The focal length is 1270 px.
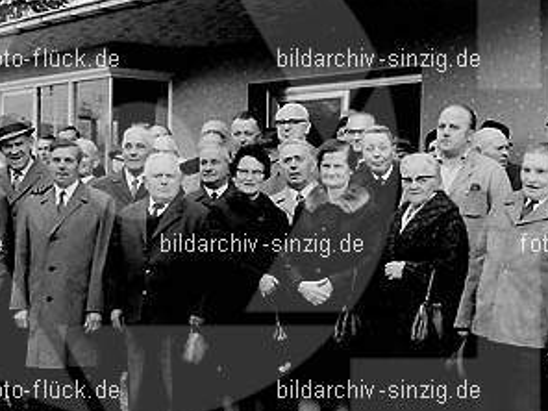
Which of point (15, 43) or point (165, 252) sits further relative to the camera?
point (15, 43)

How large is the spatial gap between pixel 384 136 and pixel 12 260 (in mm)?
2698

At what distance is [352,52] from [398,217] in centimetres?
493

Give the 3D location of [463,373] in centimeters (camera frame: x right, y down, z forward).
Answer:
(104, 92, 709)

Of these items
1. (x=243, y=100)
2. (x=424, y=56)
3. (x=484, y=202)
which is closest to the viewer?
(x=484, y=202)

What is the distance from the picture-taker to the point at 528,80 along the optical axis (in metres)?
10.4

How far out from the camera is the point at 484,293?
22.8ft

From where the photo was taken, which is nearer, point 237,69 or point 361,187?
point 361,187

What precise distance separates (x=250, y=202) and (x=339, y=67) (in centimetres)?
478

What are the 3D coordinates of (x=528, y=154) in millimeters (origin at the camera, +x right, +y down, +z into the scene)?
(1328, -264, 6846)

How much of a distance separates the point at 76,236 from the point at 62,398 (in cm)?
109

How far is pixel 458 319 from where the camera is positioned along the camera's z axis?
23.3 ft

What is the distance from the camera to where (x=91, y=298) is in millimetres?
8115

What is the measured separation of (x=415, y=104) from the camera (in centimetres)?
1147

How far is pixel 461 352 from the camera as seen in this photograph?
23.3 feet

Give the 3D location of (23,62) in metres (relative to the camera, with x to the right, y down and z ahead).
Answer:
(-3.22, -1.85, 16.12)

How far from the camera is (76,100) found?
15210 mm

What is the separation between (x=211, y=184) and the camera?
26.3ft

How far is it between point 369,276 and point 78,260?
6.58 ft

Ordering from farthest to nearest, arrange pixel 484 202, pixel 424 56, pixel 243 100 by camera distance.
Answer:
pixel 243 100
pixel 424 56
pixel 484 202

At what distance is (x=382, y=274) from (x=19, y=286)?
2.53m

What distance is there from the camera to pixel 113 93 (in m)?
14.5

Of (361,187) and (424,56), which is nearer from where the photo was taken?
(361,187)
